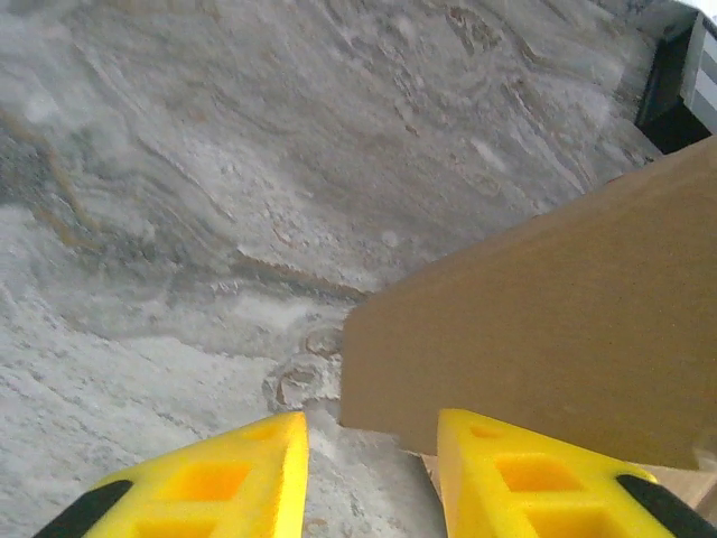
the surface at (359, 174) camera range: 10.1 in
the surface at (359, 174) to the surface at (27, 493) straight line: 8.1 in
viewer distance to the surface at (113, 268): 7.3 in
the surface at (27, 493) camera distance: 6.0 in
the surface at (326, 287) depth from viewpoint: 8.9 in
the surface at (26, 121) z distance from camera: 7.4 in
